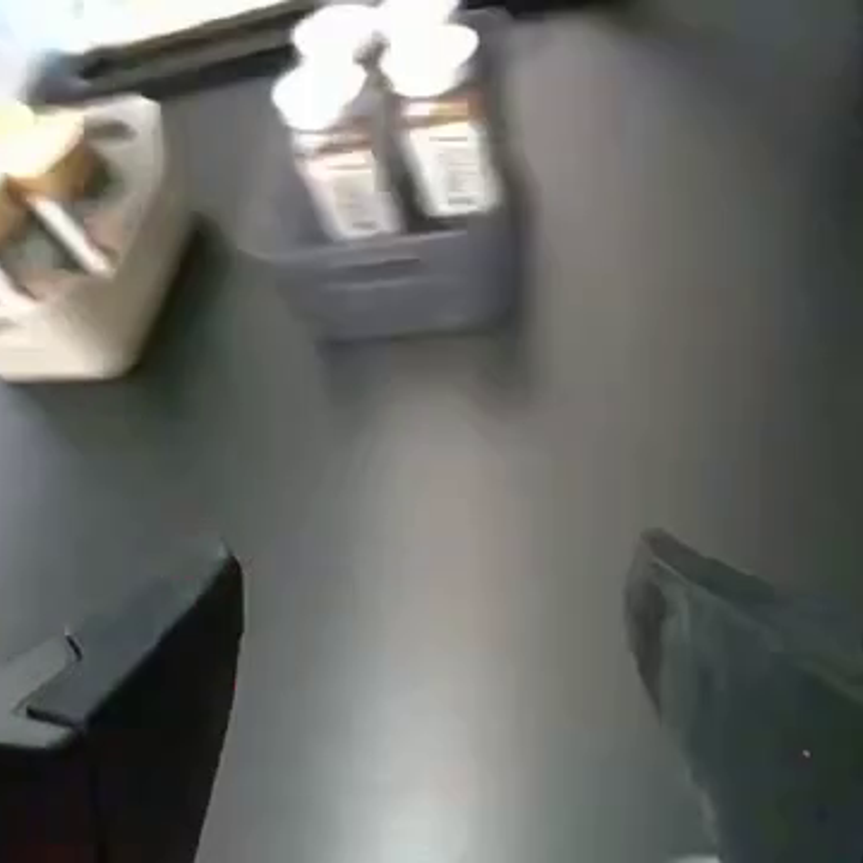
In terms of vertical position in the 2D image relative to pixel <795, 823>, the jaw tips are further up.
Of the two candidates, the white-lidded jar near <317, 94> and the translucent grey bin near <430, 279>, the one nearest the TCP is the translucent grey bin.
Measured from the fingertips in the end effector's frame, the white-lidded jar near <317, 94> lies 3.5 cm left, 8.9 cm up and 38.1 cm forward.
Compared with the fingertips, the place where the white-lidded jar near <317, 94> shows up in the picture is higher.
